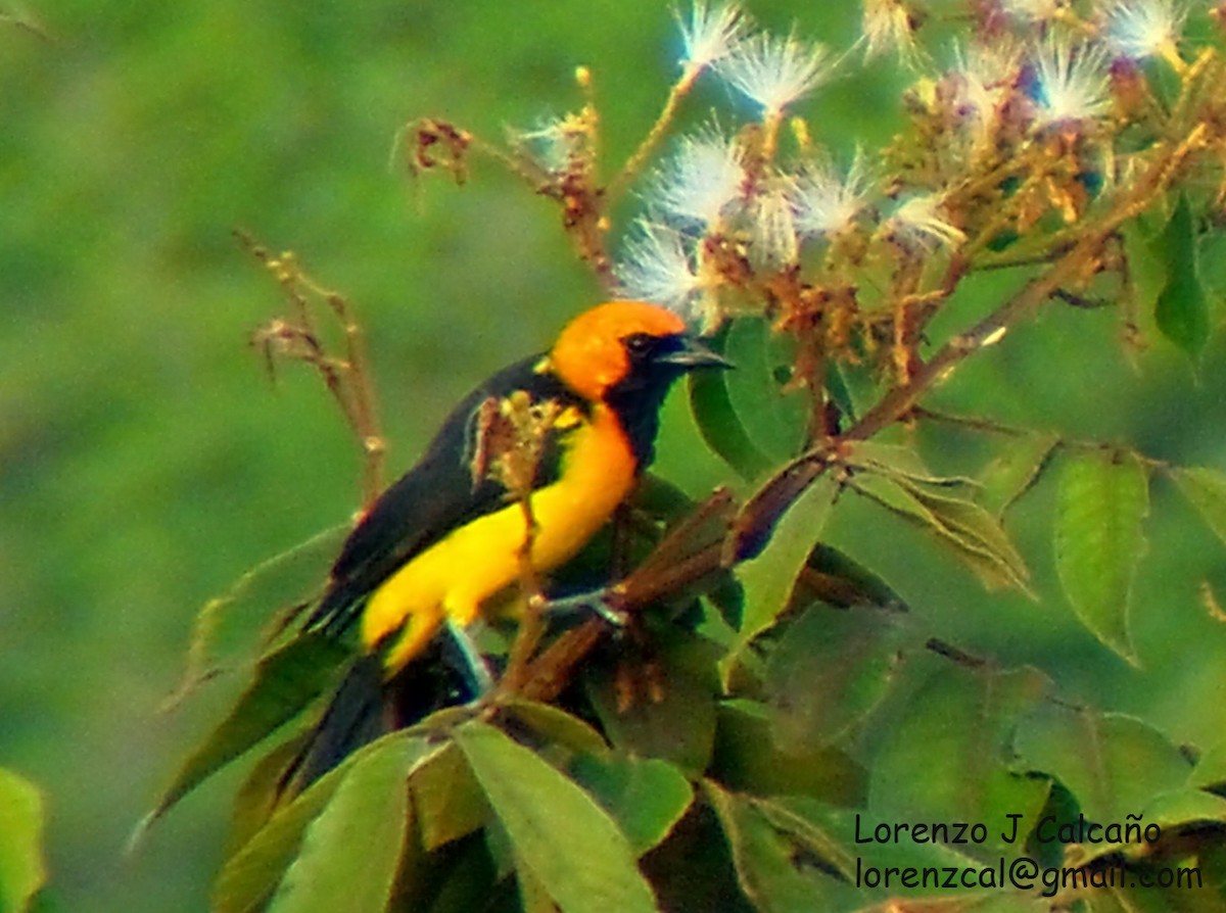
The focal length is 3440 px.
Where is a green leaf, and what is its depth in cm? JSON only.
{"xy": [258, 710], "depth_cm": 88.6}
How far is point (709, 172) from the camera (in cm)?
83.9
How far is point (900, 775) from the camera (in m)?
0.83
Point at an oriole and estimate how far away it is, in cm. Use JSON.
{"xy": [483, 519], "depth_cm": 111.7}
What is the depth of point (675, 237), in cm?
86.8
